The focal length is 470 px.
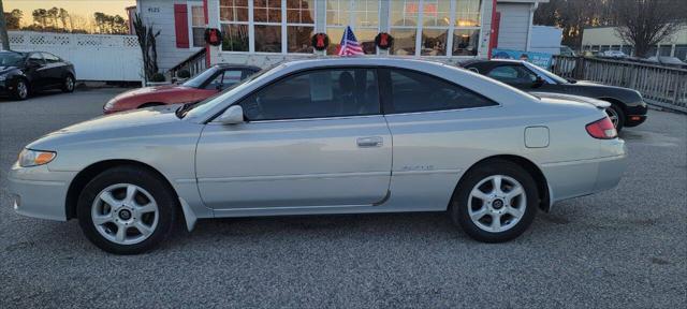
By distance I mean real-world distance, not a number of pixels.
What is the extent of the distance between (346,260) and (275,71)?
5.16 feet

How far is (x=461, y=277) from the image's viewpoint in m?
3.31

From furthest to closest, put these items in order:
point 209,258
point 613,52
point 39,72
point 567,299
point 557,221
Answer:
point 613,52, point 39,72, point 557,221, point 209,258, point 567,299

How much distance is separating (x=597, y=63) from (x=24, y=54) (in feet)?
59.2

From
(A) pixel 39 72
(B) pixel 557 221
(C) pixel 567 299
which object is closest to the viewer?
(C) pixel 567 299

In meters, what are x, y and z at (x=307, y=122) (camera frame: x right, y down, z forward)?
(-0.27, -0.24, 3.60)

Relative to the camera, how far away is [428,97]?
3.77 metres

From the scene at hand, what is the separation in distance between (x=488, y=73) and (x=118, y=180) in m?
7.17

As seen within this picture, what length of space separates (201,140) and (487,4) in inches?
496

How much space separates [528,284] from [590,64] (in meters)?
15.1

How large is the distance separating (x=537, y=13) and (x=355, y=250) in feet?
187

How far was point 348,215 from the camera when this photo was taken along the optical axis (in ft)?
14.8

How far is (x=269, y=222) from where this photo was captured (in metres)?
4.30

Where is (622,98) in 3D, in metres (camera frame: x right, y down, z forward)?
(5.07, -1.03, 8.65)

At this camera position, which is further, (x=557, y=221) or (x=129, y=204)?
(x=557, y=221)

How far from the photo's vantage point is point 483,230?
3.81 m

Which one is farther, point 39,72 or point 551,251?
point 39,72

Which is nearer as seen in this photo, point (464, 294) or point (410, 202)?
point (464, 294)

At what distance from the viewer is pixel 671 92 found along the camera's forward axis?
13.2 metres

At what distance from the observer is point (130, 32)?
22.4 meters

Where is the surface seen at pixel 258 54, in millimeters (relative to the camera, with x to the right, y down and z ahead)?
(-2487, -2925, 13836)

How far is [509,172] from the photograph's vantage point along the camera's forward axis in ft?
12.3

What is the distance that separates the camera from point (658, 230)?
421 centimetres
